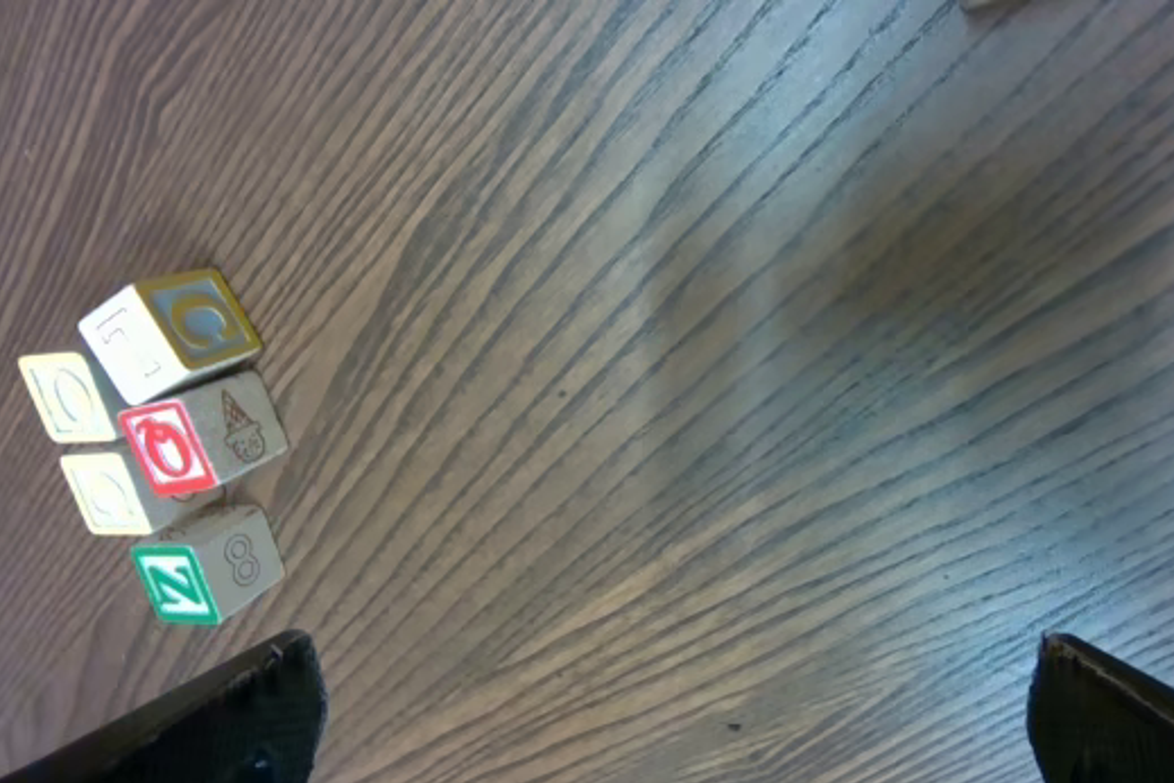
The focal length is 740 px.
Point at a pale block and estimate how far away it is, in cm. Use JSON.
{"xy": [209, 562], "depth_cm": 24.9}
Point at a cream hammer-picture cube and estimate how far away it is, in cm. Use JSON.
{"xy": [168, 331], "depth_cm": 21.3}
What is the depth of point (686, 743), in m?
0.246
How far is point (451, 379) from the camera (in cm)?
22.3
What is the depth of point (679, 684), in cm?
23.8
